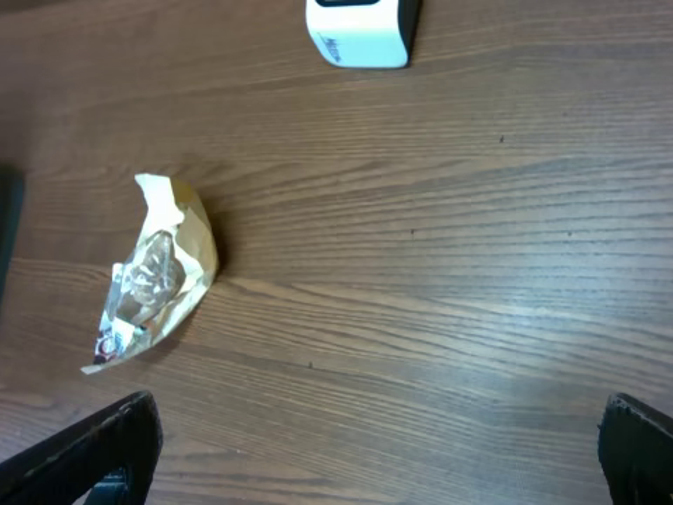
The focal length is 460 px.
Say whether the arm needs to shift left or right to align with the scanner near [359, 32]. left
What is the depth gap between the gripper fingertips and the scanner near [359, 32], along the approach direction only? approx. 368 millimetres
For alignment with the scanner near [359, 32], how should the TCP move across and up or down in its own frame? left by 18 millimetres, up by 80 millimetres
